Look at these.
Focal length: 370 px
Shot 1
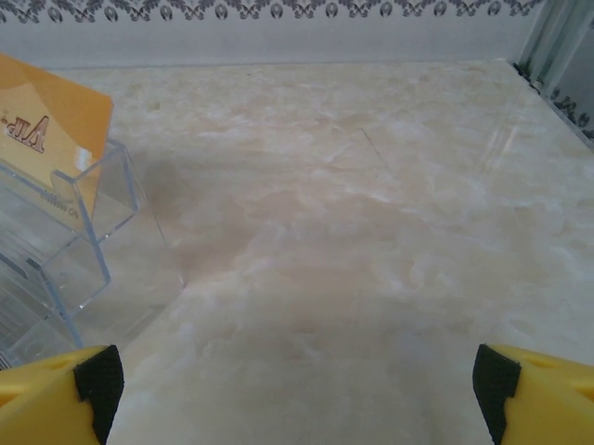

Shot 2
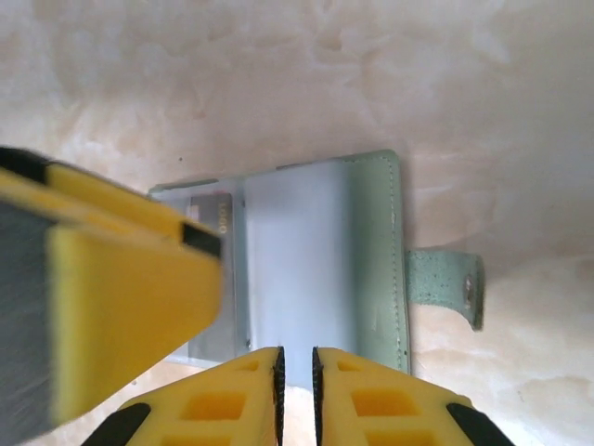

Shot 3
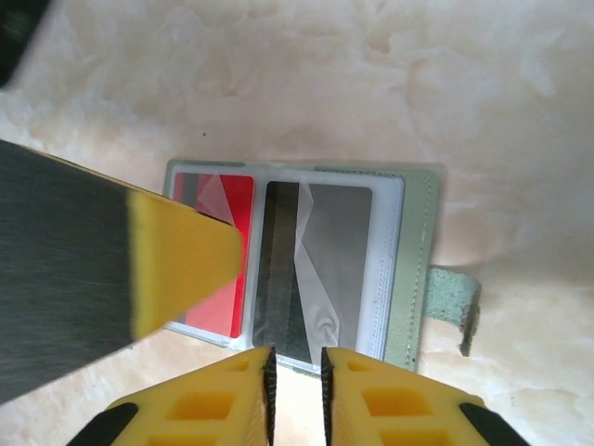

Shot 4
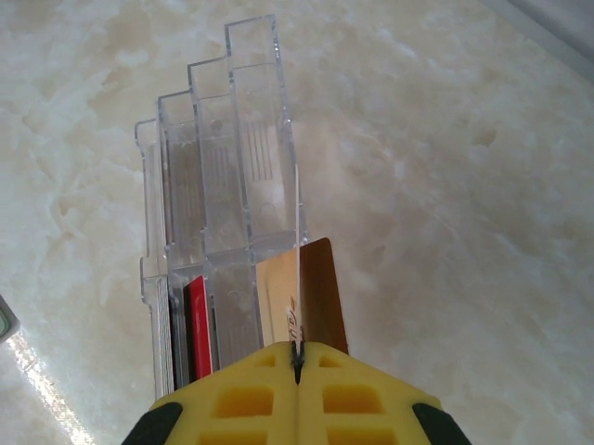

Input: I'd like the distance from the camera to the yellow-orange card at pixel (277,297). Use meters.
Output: 0.145 meters
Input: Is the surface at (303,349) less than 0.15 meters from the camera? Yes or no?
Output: yes
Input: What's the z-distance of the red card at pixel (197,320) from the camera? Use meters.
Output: 0.166 meters
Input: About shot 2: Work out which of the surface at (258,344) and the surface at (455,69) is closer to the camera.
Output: the surface at (455,69)
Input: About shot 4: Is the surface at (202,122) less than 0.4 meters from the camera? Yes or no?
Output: yes
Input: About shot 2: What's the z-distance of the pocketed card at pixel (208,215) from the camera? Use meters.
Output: 0.195 meters
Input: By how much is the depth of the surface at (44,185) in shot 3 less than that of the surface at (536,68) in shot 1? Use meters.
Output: 0.341 meters
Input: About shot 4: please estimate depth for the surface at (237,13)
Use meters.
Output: 0.280 meters
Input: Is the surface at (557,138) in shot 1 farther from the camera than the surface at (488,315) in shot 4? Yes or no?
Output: yes
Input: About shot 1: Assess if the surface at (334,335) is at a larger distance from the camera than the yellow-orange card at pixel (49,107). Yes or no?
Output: yes
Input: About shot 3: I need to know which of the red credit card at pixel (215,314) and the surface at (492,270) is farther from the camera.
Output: the red credit card at pixel (215,314)
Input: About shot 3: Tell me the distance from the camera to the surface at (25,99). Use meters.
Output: 0.307 meters
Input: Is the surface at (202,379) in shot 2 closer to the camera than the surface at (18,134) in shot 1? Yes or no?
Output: yes
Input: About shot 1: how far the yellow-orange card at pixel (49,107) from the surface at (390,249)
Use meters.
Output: 0.187 meters
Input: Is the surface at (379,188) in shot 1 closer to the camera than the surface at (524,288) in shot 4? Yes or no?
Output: no
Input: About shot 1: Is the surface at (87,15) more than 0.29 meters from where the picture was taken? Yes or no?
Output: yes
